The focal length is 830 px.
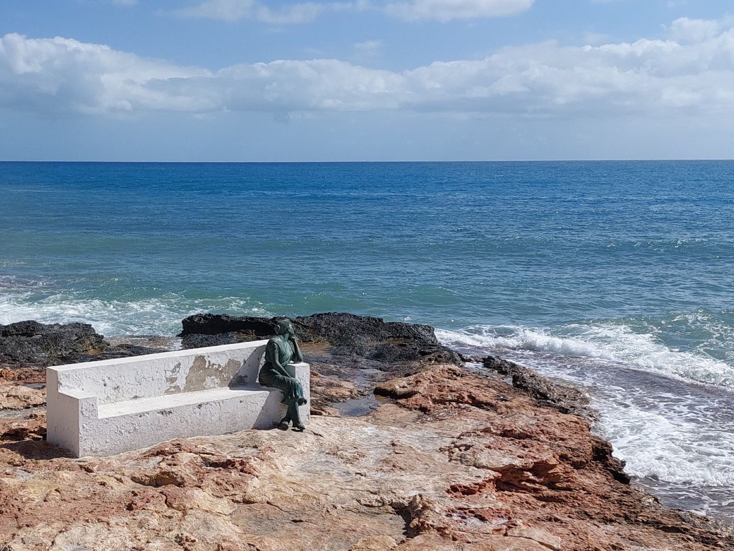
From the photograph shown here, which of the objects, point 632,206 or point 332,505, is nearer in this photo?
point 332,505

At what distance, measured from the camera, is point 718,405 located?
46.6 feet

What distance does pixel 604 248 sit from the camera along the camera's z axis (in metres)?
35.4

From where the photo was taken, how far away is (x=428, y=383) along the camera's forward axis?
12829mm

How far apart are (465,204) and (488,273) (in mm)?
38353

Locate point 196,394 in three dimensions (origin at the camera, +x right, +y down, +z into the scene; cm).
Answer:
(-204, 142, 997)

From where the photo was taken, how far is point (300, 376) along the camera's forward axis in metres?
10.3

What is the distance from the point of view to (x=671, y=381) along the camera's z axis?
1563cm

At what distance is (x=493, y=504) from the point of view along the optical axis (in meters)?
8.38

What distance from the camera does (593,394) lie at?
1458 cm

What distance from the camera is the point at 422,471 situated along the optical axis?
9089 mm

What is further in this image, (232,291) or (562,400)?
(232,291)

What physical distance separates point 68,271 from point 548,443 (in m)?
22.9

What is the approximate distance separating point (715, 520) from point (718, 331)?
37.7 feet

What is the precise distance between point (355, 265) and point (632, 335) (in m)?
13.1

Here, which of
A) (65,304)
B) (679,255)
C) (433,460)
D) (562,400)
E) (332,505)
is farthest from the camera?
(679,255)

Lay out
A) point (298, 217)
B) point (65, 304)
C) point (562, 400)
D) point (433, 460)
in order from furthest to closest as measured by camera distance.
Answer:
point (298, 217)
point (65, 304)
point (562, 400)
point (433, 460)

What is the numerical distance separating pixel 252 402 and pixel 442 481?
8.39 ft

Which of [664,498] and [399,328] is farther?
[399,328]

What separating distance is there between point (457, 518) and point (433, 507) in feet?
0.81

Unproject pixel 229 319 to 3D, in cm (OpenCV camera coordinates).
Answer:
(-301, 97, 1816)

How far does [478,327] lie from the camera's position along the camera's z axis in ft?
67.9

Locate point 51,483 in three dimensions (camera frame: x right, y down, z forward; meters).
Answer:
(-3.01, 1.99, 7.99)
